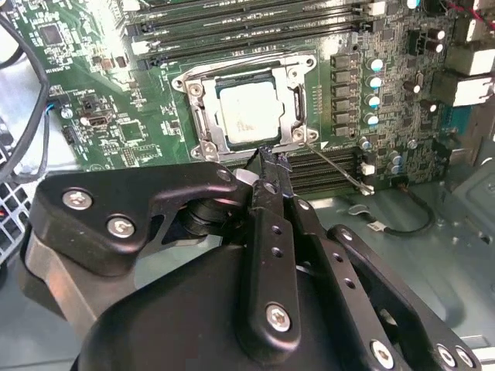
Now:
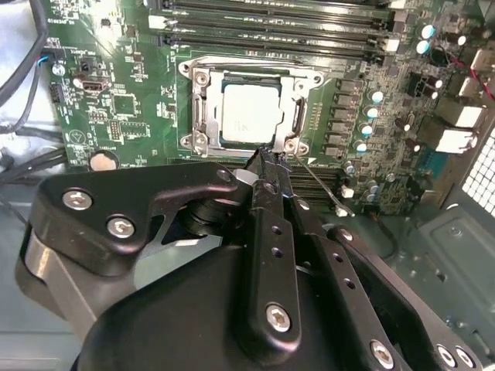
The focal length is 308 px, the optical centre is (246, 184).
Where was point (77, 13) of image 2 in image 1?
[70, 58]
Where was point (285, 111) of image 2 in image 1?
[285, 102]
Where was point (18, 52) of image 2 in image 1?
[30, 105]
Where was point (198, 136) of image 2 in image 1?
[206, 145]
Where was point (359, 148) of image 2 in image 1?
[370, 122]
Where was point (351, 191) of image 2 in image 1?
[372, 167]
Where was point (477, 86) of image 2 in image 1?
[486, 27]
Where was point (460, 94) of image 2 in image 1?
[468, 40]
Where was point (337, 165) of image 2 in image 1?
[352, 143]
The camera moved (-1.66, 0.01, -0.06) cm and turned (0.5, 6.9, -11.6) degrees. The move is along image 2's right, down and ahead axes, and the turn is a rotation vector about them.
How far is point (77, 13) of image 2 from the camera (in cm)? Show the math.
In image 1: (70, 58)
Lens distortion: small
Without the rotation = (70, 58) rotated by (-0.5, -6.9, 11.6) degrees = (50, 13)
Parallax in x = 50 − 77 = -27 px
Pixels from centre = 50 − 246 = -196 px
Depth = (focal length × move right − pixels from centre × move ahead) / parallax = (308 × (-1.66) − (-196) × (-0.06)) / (-27) = (-511.28 − 11.76) / (-27) = -523.04 / (-27) = 19.4 cm
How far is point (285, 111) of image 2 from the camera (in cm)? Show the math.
In image 1: (285, 102)
Lens distortion: small
Without the rotation = (285, 102) rotated by (-0.5, -6.9, 11.6) degrees = (263, 111)
Parallax in x = 263 − 285 = -22 px
Pixels from centre = 263 − 246 = 17 px
Depth = (focal length × move right − pixels from centre × move ahead) / parallax = (308 × (-1.66) − 17 × (-0.06)) / (-22) = (-511.28 − (-1.02)) / (-22) = -510.26 / (-22) = 23.2 cm
